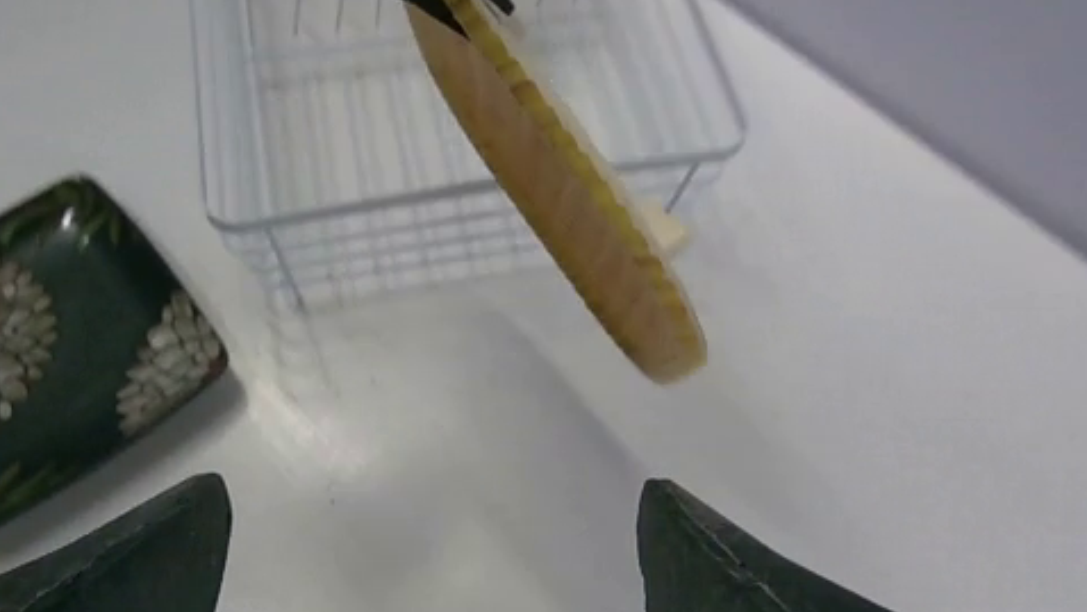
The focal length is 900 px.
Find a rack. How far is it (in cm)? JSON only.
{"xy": [344, 183], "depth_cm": 61.7}
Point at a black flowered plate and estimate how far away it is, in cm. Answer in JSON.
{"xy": [5, 360], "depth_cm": 55.1}
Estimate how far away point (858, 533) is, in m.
0.514
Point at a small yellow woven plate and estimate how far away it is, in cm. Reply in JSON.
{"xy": [521, 128], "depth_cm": 27.5}
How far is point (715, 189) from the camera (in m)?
0.618
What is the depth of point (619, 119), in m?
0.644
